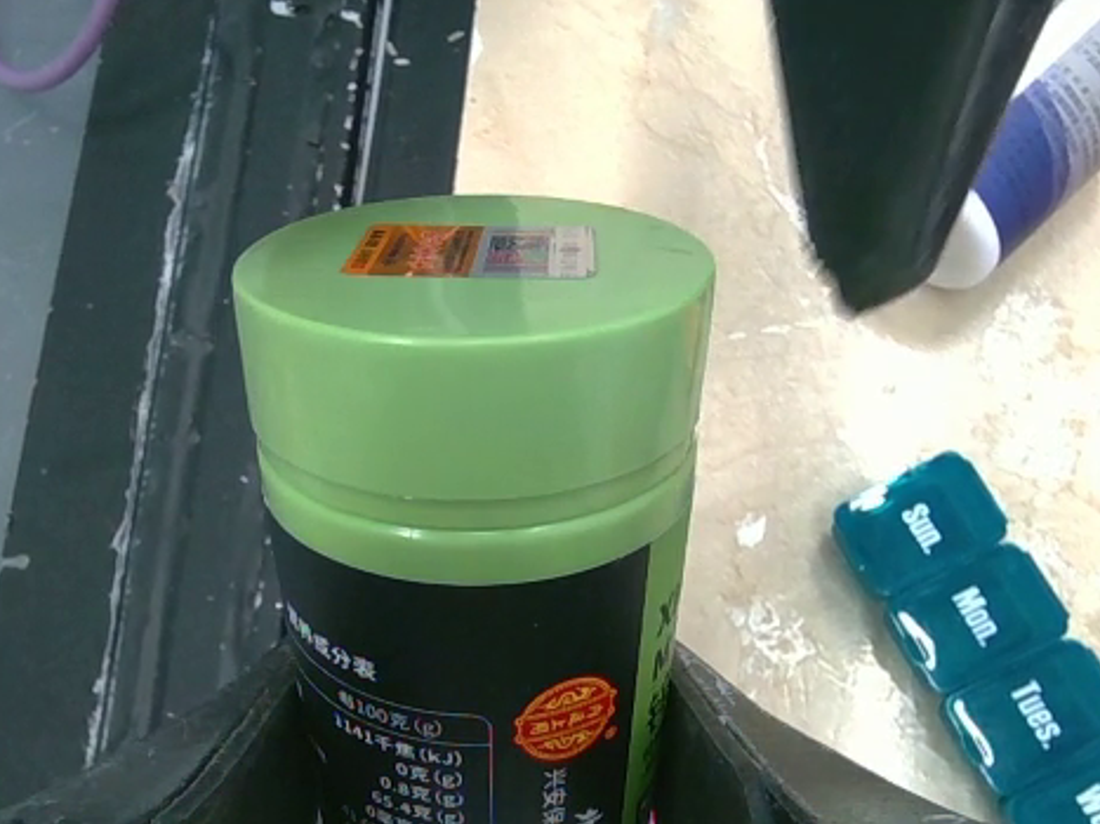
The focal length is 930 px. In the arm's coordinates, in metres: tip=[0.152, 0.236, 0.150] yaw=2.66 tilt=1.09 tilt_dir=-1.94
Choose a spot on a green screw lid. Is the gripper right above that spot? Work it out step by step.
Green screw lid: at (474, 321)
Where the gripper would land: (488, 657)
Error right in the image ≈ 0.017 m
Error up in the image ≈ 0.022 m
Image right, in the arm's axes = (cos(yaw), sin(yaw)) = (cos(2.66), sin(2.66)) = (-0.886, 0.463)
Image up, in the arm's axes = (-sin(yaw), cos(yaw)) = (-0.463, -0.886)
Move = error right × image right + error up × image up = 0.017 × (-0.886, 0.463) + 0.022 × (-0.463, -0.886) = (-0.025, -0.012) m
New position = tip + move = (0.152, 0.236) + (-0.025, -0.012) = (0.127, 0.224) m
Length of the move = √((-0.025)² + (-0.012)²) = 0.028 m
Lined up (within 0.02 m)? 0.028 ≥ 0.02, so no
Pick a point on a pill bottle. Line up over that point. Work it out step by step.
Pill bottle: at (474, 603)
Where the gripper would land: (488, 657)
Error right in the image ≈ 0.013 m
Error up in the image ≈ 0.000 m
Image right, in the arm's axes = (cos(yaw), sin(yaw)) = (cos(2.66), sin(2.66)) = (-0.886, 0.463)
Image up, in the arm's axes = (-sin(yaw), cos(yaw)) = (-0.463, -0.886)
Move = error right × image right + error up × image up = 0.013 × (-0.886, 0.463) + 0.000 × (-0.463, -0.886) = (-0.012, 0.006) m
New position = tip + move = (0.152, 0.236) + (-0.012, 0.006) = (0.140, 0.242) m
Length of the move = √((-0.012)² + 0.006²) = 0.013 m
Lined up before the move (within 0.02 m)? 0.013 < 0.02, so yes
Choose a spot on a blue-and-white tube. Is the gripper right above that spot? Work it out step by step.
Blue-and-white tube: at (1056, 133)
Where the gripper would land: (488, 657)
Error right in the image ≈ 0.130 m
Error up in the image ≈ 0.139 m
Image right, in the arm's axes = (cos(yaw), sin(yaw)) = (cos(2.66), sin(2.66)) = (-0.886, 0.463)
Image up, in the arm's axes = (-sin(yaw), cos(yaw)) = (-0.463, -0.886)
Move = error right × image right + error up × image up = 0.130 × (-0.886, 0.463) + 0.139 × (-0.463, -0.886) = (-0.180, -0.063) m
New position = tip + move = (0.152, 0.236) + (-0.180, -0.063) = (-0.028, 0.173) m
Length of the move = √((-0.180)² + (-0.063)²) = 0.191 m
Lined up (within 0.02 m)? 0.191 ≥ 0.02, so no
